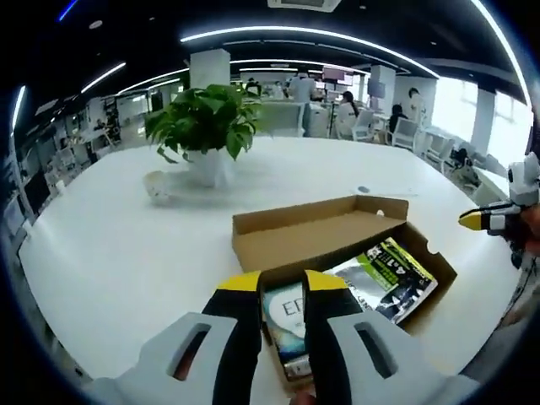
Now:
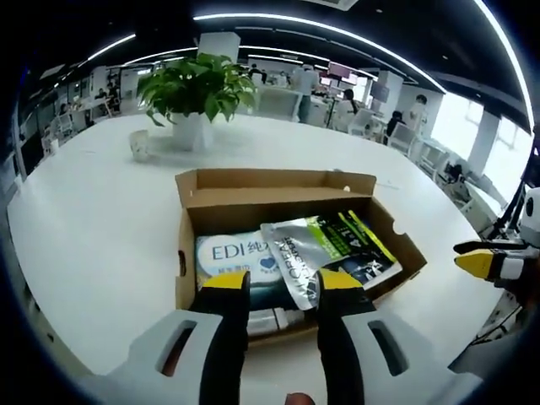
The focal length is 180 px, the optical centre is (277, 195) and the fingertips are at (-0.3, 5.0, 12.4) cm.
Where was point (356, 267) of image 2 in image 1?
[404, 293]
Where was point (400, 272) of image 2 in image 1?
[436, 287]
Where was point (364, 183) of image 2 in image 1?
[398, 208]
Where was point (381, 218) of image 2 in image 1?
[416, 240]
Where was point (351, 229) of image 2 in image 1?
[394, 258]
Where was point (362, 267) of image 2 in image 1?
[408, 291]
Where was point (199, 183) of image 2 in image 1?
[240, 228]
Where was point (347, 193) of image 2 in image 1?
[382, 219]
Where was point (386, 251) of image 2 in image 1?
[424, 271]
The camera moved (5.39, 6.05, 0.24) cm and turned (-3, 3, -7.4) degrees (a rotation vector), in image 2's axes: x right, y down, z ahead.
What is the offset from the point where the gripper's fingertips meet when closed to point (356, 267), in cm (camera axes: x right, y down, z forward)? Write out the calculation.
Match in image 1: (404, 293)
Lens distortion: too large to triangulate
Depth by eye ≈ 18.6 cm
Right of the camera ≈ 9.3 cm
Down from the camera ≈ 8.5 cm
Offset = (right, down, depth) − fingertips = (9.3, 8.5, 18.6) − (-0.3, 5.0, 12.4) = (9.6, 3.5, 6.2) cm
Would the fingertips close on that exact spot? no
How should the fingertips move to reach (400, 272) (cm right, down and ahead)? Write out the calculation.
Match in image 1: (436, 287)
Lens distortion: too large to triangulate
Depth by eye ≈ 19.2 cm
Right of the camera ≈ 17.3 cm
Down from the camera ≈ 10.7 cm
Offset = (right, down, depth) − fingertips = (17.3, 10.7, 19.2) − (-0.3, 5.0, 12.4) = (17.6, 5.7, 6.8) cm
Would the fingertips close on that exact spot? no
